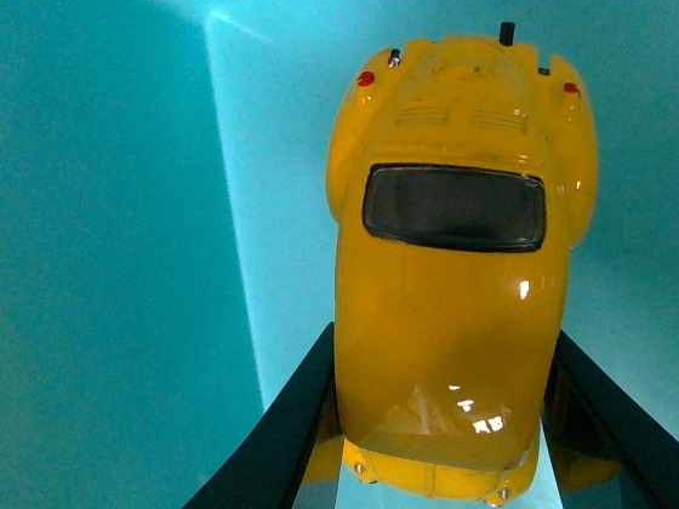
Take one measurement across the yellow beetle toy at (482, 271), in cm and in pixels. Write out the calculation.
Real size ≈ 3.6 cm
Edges: (337, 242), (567, 288)
Size in the image = √((567 - 337)² + (288 - 242)²) = 235 px
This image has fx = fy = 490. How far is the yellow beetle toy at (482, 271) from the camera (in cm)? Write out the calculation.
Depth = focal length × real size / size in the image = 490 × 3.6 / 235 = 7.5 cm
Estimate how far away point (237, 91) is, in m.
0.197
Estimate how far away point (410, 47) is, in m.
0.087
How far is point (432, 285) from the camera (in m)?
0.071
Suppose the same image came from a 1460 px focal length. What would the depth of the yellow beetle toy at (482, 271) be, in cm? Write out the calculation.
Depth = focal length × real size / size in the image = 1460 × 3.6 / 235 = 22.4 cm
